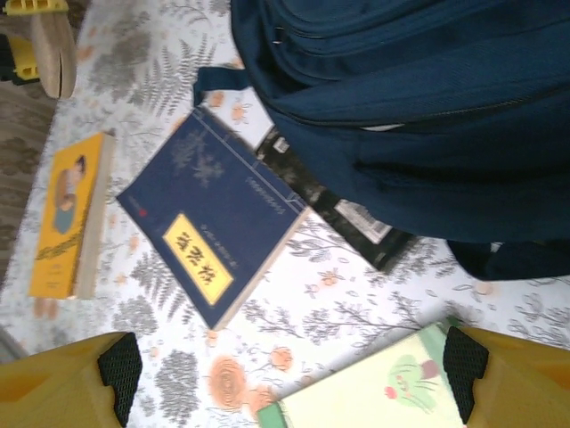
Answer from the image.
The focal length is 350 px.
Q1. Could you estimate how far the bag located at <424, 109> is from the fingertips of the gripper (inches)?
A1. The distance from the fingertips to the bag located at <424, 109> is 4.0 in.

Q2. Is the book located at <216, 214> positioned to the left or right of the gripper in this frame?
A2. In the photo, the book located at <216, 214> is found to the left of the gripper.

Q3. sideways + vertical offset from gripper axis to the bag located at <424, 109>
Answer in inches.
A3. In the gripper frame, pointing the fingers straight at the bag located at <424, 109> calls for a shift of 2.1 in to the right and 2.0 in up.

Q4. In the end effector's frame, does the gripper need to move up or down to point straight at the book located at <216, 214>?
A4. To aim directly at the book located at <216, 214>, the end effector must shift, in its own frame, down.

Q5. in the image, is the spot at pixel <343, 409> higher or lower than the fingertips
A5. In the image, the spot at pixel <343, 409> appears lower than the fingertips.

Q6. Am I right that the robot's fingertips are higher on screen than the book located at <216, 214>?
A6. No.

